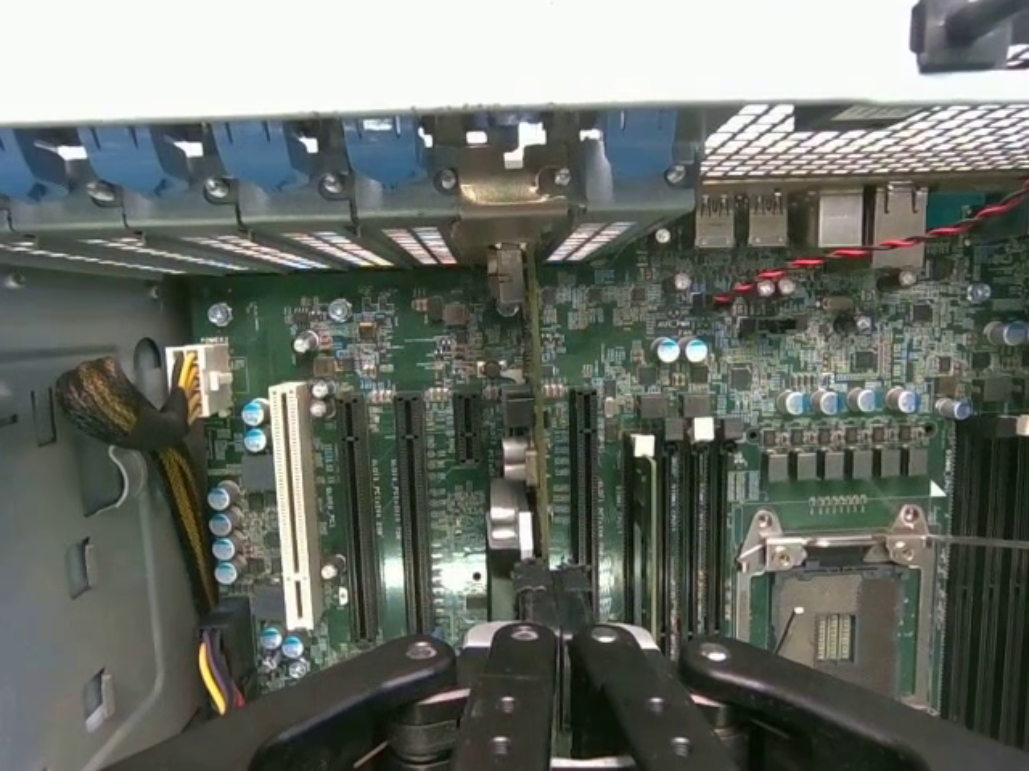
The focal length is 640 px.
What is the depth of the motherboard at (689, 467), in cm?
23.6
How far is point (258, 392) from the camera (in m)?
0.224
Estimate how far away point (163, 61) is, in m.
0.070
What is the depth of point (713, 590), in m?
0.235
